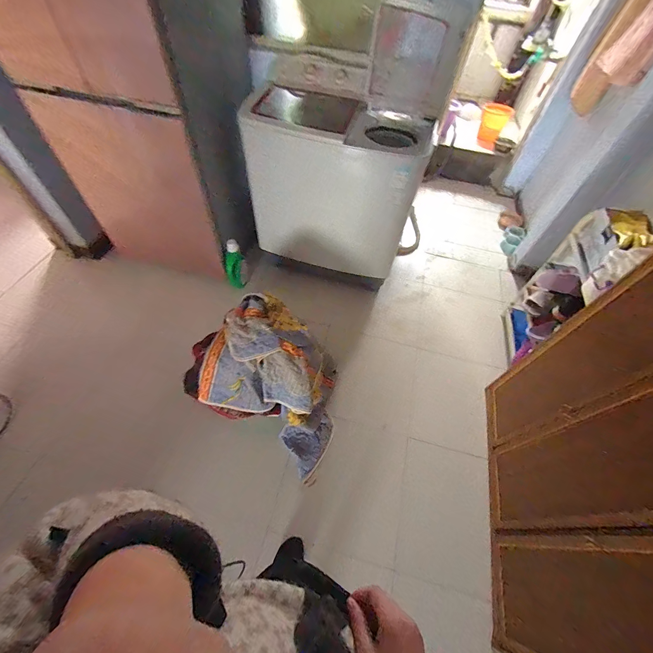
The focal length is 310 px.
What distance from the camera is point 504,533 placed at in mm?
1194

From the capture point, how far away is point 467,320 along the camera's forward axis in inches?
72.95

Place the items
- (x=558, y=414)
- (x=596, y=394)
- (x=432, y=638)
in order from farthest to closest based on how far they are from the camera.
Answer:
(x=432, y=638)
(x=558, y=414)
(x=596, y=394)

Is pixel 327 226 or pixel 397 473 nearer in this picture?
pixel 397 473

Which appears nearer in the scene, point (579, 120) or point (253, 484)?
point (253, 484)

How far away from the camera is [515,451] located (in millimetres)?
1238

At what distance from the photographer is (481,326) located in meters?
1.842

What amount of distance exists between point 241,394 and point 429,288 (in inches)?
56.73

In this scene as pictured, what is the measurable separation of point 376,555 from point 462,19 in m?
2.162

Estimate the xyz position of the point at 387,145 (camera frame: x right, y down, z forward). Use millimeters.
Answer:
(295, -874, 1484)

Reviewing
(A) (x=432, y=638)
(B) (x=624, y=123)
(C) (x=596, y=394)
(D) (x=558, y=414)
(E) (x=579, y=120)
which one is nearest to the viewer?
(C) (x=596, y=394)

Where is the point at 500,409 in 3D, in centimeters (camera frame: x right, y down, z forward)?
(80.3, 38.3, 141.4)

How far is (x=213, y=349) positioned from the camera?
47.24 inches

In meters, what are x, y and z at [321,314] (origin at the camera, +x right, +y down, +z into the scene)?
(-0.033, -0.082, 2.060)

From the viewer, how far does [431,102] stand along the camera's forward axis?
1344 mm

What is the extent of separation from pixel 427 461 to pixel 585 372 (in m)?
0.750

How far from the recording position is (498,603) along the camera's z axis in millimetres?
1135

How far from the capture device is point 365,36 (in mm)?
1359

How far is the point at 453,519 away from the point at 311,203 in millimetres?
1773

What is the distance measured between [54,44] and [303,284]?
1479 millimetres

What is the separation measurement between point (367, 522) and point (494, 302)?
145.2cm

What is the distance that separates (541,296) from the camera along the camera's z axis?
1.563m

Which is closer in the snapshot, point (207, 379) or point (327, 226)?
point (207, 379)
